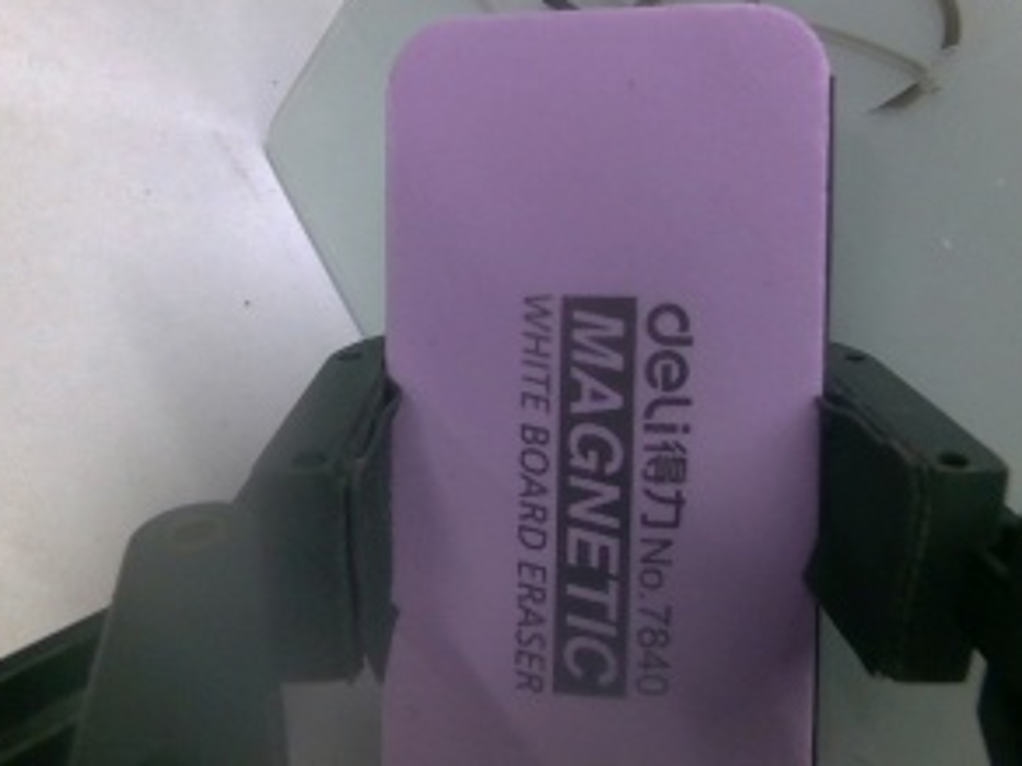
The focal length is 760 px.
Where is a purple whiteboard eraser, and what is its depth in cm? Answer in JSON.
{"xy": [610, 138], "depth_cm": 7.7}
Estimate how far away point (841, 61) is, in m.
0.101
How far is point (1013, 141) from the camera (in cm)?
8.9
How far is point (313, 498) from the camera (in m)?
0.065
